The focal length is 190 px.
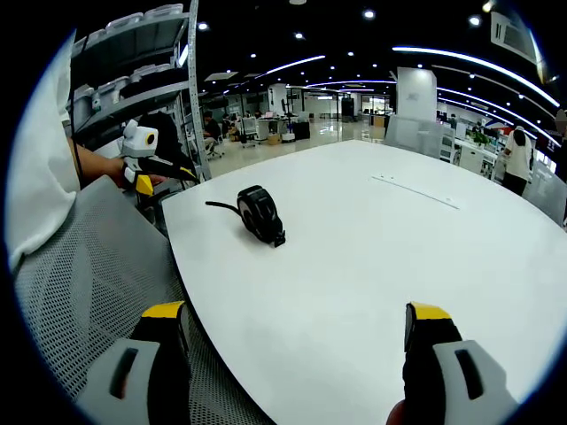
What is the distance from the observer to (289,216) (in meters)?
0.394

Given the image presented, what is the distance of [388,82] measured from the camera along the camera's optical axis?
14.479ft

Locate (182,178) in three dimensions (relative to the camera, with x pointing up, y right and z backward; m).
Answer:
(0.084, -0.233, -0.351)

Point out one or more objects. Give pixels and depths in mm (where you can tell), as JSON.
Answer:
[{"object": "tape measure", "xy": [260, 212], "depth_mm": 299}, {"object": "grey mesh chair", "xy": [80, 266]}]

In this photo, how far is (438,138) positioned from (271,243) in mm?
1366

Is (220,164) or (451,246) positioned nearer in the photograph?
(451,246)

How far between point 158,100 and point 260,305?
1387mm

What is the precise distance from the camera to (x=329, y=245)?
30.8cm

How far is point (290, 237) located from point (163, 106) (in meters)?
1.641

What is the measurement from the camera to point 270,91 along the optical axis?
5.310 meters

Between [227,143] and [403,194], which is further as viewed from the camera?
[227,143]

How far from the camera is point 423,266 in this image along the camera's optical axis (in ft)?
0.789

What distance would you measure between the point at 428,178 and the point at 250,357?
0.733m

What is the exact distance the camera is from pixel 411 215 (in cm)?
36.2

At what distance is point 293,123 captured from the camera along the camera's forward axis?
15.418ft

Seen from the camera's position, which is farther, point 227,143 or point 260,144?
point 227,143

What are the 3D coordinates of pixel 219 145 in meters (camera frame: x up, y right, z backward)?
(2.124, -2.138, -5.000)

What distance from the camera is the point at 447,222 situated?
1.069 ft
